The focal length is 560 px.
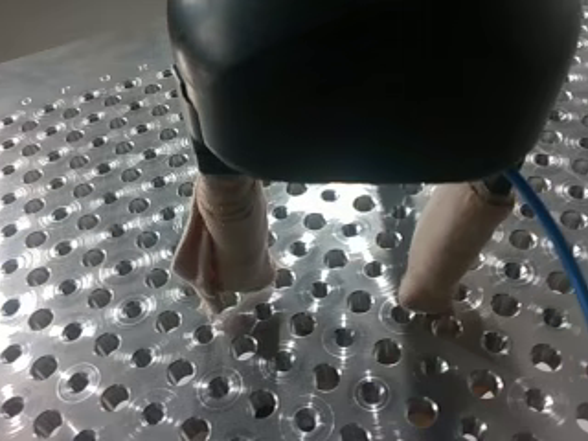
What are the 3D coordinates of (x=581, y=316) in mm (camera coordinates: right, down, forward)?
(86, 29, 164)

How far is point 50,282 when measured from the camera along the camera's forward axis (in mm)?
203

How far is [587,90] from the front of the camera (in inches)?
9.36

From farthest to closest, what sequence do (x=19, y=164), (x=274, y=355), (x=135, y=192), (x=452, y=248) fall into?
(x=19, y=164) → (x=135, y=192) → (x=274, y=355) → (x=452, y=248)

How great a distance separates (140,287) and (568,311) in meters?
0.140

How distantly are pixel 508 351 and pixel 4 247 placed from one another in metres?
0.185

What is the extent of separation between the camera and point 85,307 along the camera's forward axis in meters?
0.193

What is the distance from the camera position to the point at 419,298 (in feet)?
0.546

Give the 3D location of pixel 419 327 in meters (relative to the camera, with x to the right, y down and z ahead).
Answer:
(0.039, 0.033, 0.169)

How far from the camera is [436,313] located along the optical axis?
17.1 cm

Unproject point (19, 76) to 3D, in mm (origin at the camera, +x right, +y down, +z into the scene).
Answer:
(-146, -77, 306)

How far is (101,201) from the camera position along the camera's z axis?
22.9cm

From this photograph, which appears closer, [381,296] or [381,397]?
[381,397]

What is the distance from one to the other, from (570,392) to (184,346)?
11.3cm

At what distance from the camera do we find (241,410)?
0.522 feet

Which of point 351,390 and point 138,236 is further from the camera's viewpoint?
point 138,236

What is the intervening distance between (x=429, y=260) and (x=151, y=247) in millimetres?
105

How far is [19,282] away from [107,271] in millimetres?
32

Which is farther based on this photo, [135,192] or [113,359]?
[135,192]

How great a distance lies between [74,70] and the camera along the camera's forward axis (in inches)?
11.94

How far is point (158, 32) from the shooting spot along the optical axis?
1.053ft

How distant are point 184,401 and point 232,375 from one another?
0.015 meters

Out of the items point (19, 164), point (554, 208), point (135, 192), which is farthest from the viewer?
point (19, 164)
